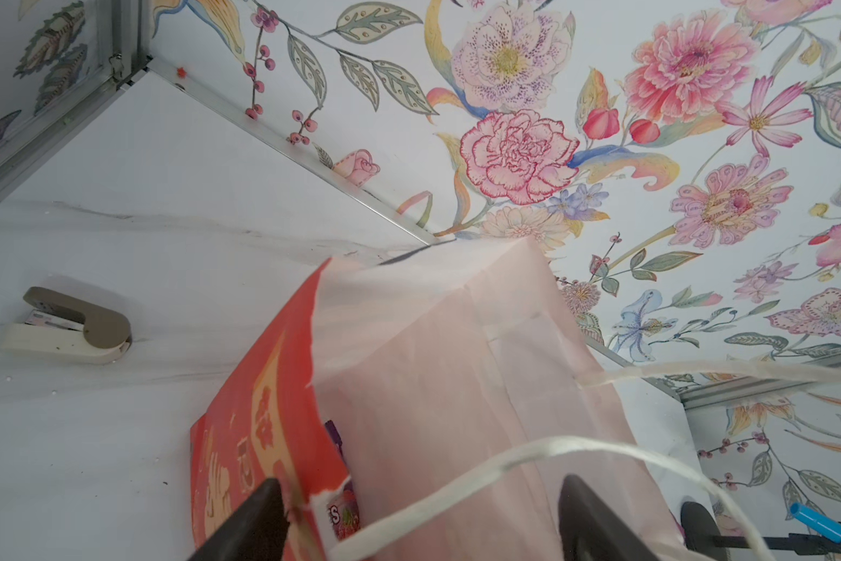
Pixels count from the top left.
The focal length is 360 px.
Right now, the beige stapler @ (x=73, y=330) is 11.3 inches from the gripper tips.
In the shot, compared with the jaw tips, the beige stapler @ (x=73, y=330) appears higher.
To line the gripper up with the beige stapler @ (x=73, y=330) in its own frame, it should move 9.5 inches to the left and 1.9 inches down.
